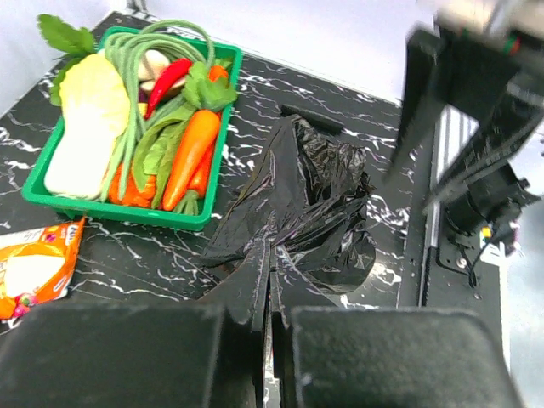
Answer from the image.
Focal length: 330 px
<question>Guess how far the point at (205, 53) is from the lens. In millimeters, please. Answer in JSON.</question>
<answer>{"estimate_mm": 619}</answer>
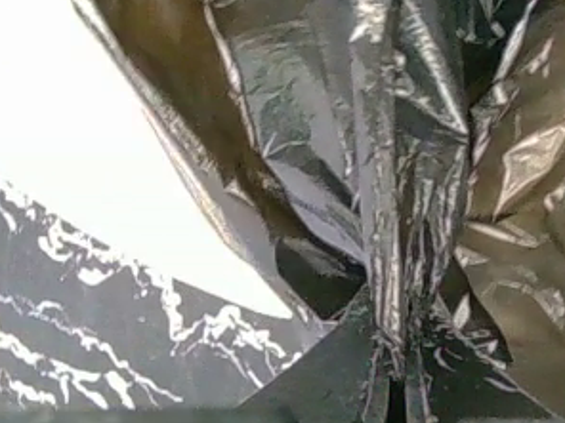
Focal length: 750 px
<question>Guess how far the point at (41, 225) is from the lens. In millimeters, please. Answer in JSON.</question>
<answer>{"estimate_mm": 674}</answer>
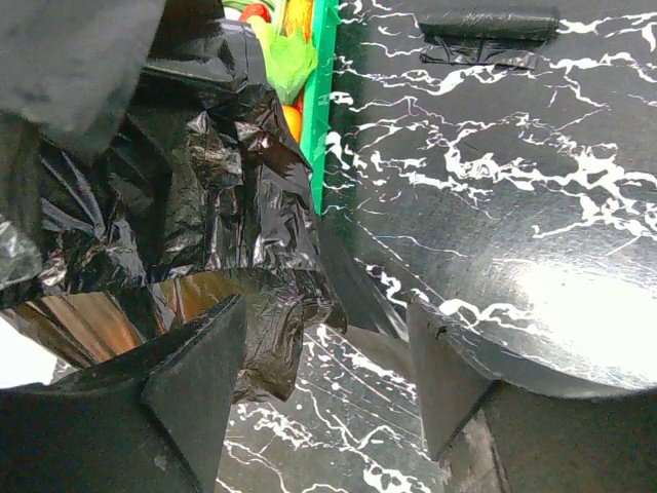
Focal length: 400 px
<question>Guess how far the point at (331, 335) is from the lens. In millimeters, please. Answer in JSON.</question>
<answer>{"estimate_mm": 417}</answer>
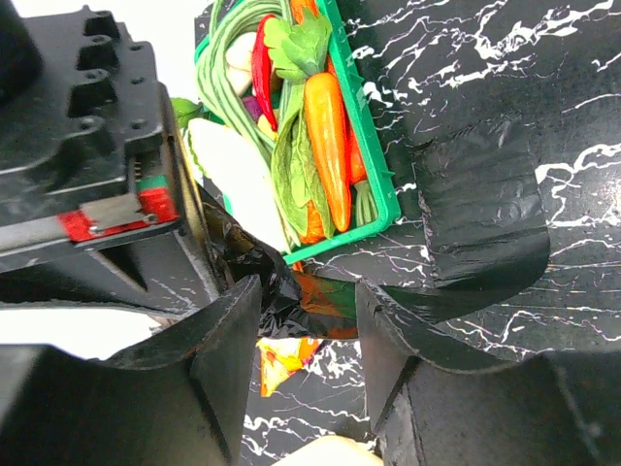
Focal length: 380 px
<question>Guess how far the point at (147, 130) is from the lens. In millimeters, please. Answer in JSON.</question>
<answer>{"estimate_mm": 74}</answer>
